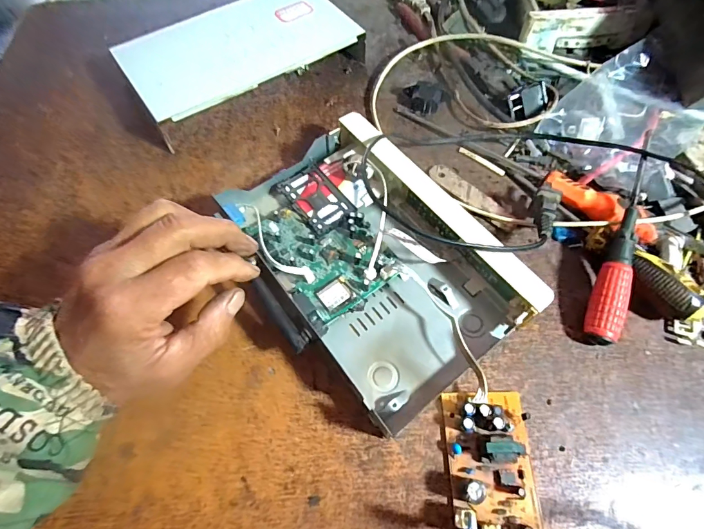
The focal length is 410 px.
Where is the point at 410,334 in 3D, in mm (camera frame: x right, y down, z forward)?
(43, 50, 299)

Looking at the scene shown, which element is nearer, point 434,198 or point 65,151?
point 434,198

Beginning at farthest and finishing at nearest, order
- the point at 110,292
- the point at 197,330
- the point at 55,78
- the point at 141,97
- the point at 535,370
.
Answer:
the point at 55,78 → the point at 141,97 → the point at 535,370 → the point at 197,330 → the point at 110,292

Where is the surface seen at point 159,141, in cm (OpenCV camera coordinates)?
(-18.6, -11.9, 39.3)

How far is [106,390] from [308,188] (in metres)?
0.204

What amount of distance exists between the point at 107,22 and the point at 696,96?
62.2 centimetres

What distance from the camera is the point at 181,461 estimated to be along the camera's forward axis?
0.866 feet

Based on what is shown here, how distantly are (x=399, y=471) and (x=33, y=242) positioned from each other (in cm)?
33.9

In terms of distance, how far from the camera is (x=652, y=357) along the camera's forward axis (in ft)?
0.949

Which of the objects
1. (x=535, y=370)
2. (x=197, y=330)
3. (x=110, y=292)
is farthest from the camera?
(x=535, y=370)

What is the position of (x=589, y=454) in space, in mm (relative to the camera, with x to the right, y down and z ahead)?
(152, 121, 262)

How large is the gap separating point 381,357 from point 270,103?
0.284 metres

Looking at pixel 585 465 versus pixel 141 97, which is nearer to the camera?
pixel 585 465

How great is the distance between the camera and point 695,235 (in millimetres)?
324

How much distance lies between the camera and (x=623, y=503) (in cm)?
25.0

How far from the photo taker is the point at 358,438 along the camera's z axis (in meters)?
0.268

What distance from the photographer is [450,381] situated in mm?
283

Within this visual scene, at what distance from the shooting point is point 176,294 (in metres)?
0.223

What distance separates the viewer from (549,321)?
303mm

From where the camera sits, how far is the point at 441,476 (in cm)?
25.8

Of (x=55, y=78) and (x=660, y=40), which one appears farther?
(x=55, y=78)

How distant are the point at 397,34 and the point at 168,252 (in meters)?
0.387

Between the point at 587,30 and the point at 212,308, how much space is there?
17.89 inches
